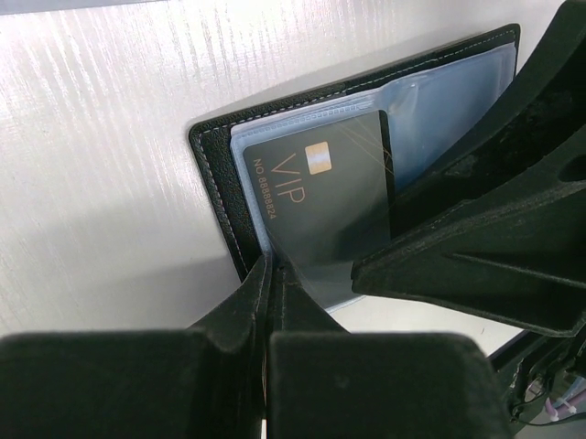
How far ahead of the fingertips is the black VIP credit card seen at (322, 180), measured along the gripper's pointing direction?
2.3 cm
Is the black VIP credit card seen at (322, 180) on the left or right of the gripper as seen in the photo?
Right
